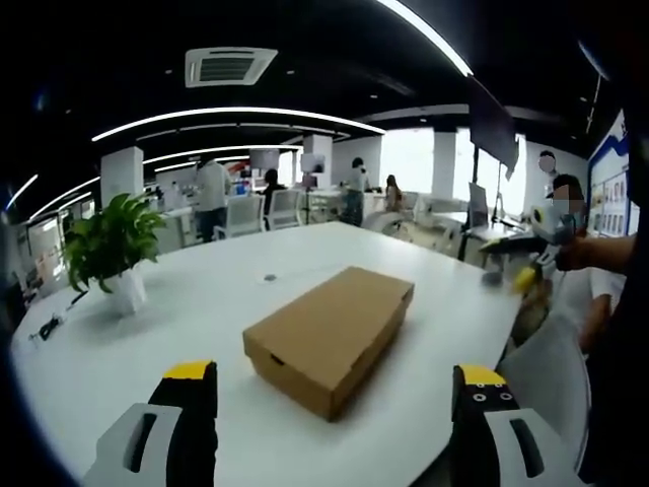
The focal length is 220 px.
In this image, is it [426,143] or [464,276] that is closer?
[464,276]

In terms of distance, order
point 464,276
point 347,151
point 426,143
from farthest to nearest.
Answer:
point 347,151 → point 426,143 → point 464,276

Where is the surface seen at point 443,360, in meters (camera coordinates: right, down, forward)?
(0.200, 0.175, 0.335)

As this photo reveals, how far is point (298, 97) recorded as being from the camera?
3235 mm

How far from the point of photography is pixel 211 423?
0.06 m

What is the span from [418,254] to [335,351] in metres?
0.73

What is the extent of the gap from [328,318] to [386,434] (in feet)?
0.64

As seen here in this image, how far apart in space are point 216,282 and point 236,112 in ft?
15.51

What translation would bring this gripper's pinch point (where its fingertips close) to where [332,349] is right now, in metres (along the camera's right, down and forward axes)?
(-0.002, 0.054, 0.132)

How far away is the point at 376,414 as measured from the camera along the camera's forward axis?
24.7 centimetres

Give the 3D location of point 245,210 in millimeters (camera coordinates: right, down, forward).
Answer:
(-960, -598, 2101)

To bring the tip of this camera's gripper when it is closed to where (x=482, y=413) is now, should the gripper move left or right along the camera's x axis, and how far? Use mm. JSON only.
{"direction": "right", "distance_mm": 58}

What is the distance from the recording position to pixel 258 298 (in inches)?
20.74

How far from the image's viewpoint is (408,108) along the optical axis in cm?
314.8

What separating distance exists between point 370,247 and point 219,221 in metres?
2.17

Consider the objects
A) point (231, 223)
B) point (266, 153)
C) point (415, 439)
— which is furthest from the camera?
point (266, 153)

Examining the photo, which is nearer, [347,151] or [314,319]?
[314,319]

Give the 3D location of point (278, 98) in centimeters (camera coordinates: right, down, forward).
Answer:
(-112.7, -328.9, 315.5)

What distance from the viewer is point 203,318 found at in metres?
0.43

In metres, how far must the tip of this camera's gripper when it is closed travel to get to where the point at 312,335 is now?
0.16

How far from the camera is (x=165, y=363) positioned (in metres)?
0.28

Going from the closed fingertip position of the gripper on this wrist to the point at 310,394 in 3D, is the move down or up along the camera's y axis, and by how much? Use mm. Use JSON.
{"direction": "down", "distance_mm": 105}

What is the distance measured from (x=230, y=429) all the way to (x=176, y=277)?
61.1 cm

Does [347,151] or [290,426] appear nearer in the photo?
[290,426]

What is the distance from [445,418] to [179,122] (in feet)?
18.07

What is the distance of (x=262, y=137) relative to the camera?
545.9 cm

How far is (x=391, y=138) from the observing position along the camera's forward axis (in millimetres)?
4550
